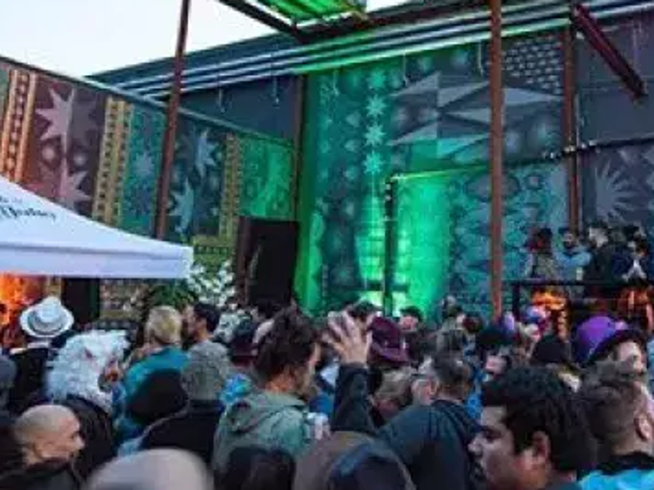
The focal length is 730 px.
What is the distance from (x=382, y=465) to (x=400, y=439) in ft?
1.95

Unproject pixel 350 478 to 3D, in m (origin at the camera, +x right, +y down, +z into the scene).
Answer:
(0.08, 0.64, 2.16)

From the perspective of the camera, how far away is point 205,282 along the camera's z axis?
1152cm

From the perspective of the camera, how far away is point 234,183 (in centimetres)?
1495

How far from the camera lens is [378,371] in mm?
4843

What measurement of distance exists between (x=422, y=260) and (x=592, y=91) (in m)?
4.42

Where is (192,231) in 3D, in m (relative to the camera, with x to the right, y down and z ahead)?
(-2.46, -0.34, 14.33)

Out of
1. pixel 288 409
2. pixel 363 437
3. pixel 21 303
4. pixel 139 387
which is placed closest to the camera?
pixel 363 437

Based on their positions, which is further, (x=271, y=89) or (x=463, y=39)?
(x=271, y=89)

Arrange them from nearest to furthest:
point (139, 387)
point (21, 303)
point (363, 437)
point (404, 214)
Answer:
point (363, 437)
point (139, 387)
point (21, 303)
point (404, 214)

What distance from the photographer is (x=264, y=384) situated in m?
3.27

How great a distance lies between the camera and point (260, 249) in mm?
13761

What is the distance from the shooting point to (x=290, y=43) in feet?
51.6

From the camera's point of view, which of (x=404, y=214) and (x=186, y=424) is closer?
(x=186, y=424)

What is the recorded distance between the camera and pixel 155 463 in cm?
168

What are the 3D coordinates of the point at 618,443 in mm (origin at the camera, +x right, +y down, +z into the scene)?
(1018, 679, 2523)

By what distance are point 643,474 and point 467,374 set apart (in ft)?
3.46

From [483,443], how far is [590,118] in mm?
11017

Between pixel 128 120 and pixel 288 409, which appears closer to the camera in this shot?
pixel 288 409

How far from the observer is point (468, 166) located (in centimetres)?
1325

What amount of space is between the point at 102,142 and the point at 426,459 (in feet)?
37.3

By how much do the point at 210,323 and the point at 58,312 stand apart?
1.29 meters

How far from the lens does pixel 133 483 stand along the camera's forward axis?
1.64 metres
